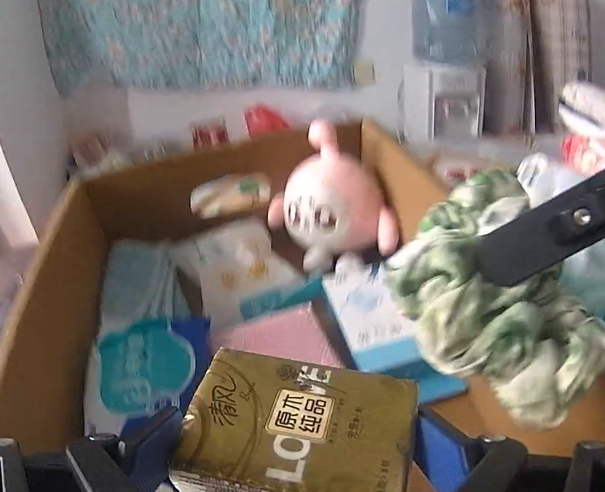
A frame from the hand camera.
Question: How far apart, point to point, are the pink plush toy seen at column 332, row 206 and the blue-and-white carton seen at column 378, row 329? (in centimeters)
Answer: About 11.6 centimeters.

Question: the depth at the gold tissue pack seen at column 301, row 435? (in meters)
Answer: About 0.120 meters.

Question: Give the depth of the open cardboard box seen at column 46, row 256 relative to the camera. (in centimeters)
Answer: About 28.2 centimeters.

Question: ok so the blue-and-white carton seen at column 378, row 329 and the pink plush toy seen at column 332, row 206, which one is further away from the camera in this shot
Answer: The pink plush toy.

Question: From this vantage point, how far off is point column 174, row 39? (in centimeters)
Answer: About 159.9 centimeters.

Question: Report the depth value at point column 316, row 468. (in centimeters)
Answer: About 11.2 centimeters.

